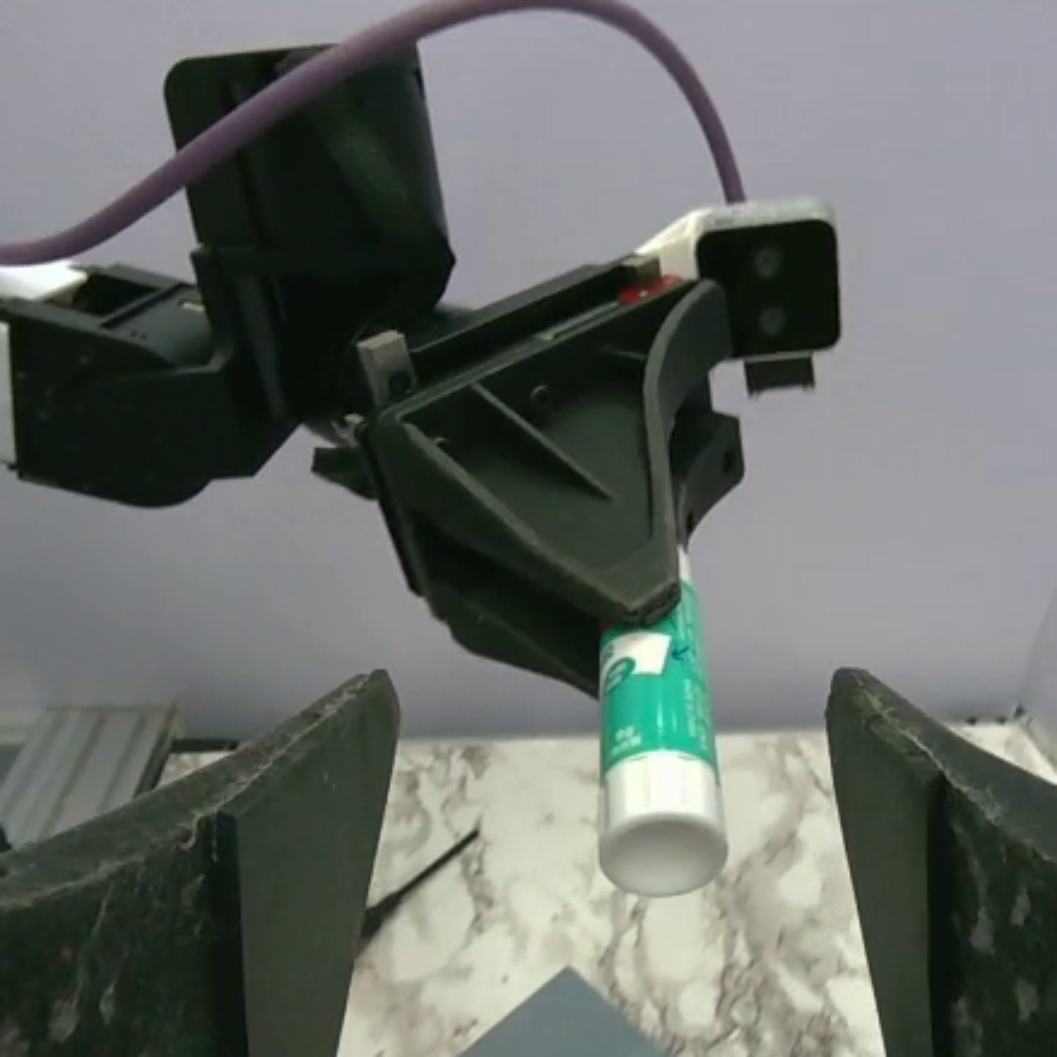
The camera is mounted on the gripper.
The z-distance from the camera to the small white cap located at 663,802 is 14 cm.
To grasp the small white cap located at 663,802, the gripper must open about 2 cm.
